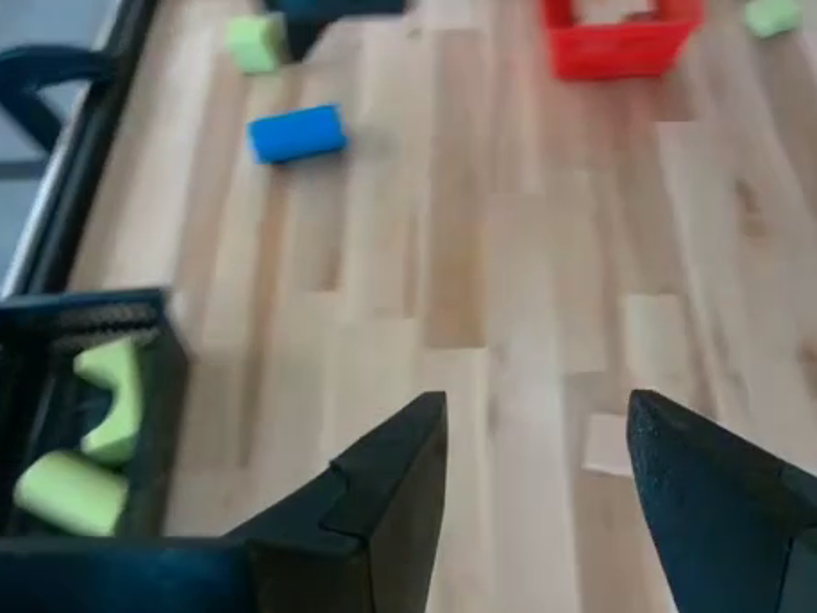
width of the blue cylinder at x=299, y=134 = 30 millimeters
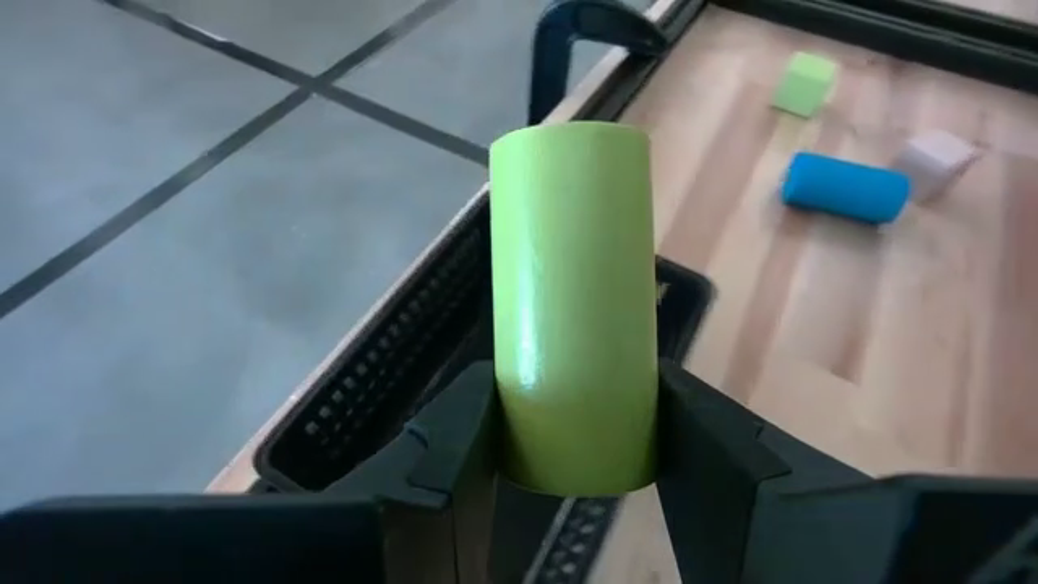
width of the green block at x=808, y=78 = 33 millimeters
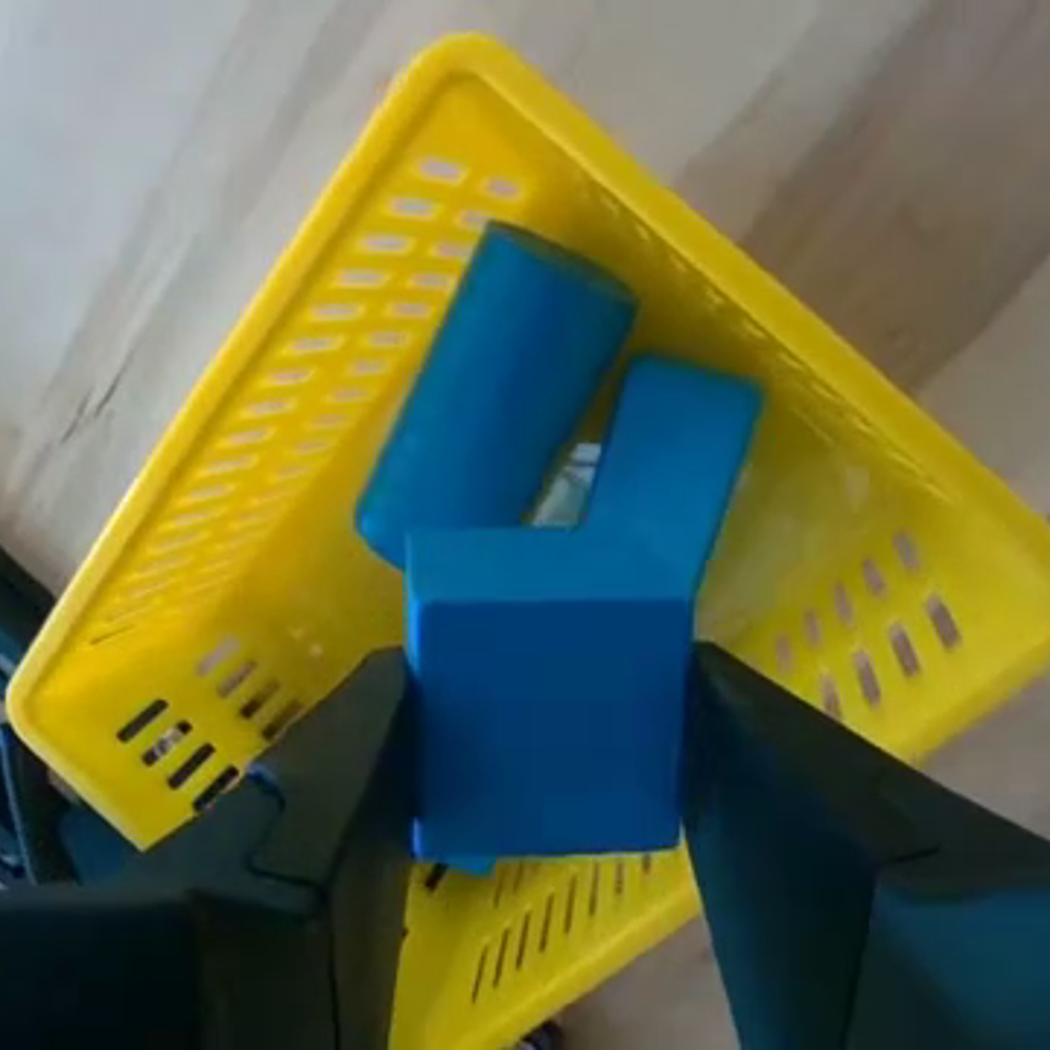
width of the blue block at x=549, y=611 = 26 millimeters
